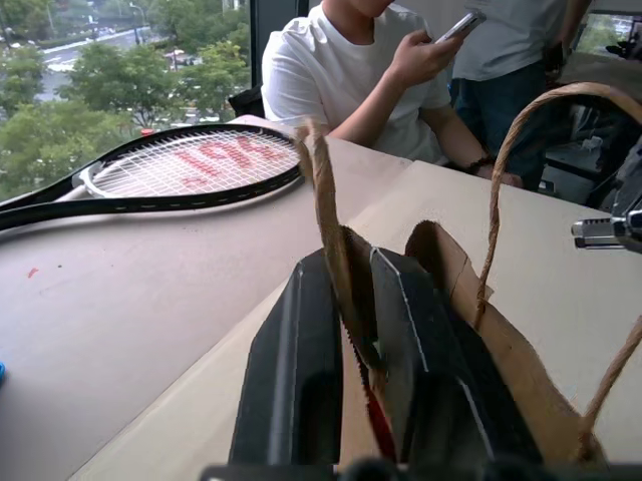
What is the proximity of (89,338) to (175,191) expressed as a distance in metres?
0.229

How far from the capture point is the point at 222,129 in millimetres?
698

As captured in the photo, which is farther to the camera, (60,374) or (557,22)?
(557,22)

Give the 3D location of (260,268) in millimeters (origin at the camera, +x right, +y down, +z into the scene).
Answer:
(-62, 27, 411)

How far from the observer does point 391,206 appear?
21.42 inches

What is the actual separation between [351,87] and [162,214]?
0.565m

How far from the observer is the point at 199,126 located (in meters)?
0.695

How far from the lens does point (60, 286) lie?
363mm

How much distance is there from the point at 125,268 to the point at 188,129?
1.180 ft

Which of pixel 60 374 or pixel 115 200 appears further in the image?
pixel 115 200

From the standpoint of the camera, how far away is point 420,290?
0.072 meters

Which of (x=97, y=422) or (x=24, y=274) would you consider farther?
(x=24, y=274)

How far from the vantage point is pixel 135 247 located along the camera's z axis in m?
0.422

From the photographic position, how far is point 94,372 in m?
0.295

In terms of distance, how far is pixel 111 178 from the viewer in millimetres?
507

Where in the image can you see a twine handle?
[326,210]

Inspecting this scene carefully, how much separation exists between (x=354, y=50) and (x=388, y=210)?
50.5 cm

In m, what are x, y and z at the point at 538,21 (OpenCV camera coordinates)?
(0.585, -0.595, 1.056)
